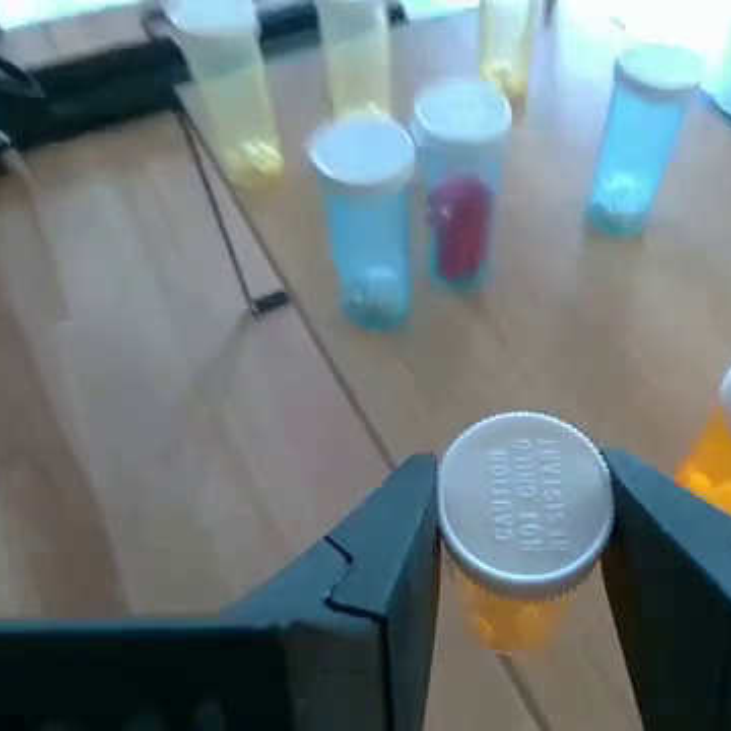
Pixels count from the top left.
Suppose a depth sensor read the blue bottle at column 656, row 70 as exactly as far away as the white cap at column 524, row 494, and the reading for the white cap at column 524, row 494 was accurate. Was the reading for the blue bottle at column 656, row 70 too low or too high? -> too low
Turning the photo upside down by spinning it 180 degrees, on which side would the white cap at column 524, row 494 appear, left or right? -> left
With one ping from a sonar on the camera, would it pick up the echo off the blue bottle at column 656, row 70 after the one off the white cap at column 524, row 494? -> yes
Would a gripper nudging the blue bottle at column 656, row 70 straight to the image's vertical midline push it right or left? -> left
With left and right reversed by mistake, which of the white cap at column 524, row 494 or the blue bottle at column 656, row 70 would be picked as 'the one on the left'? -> the blue bottle
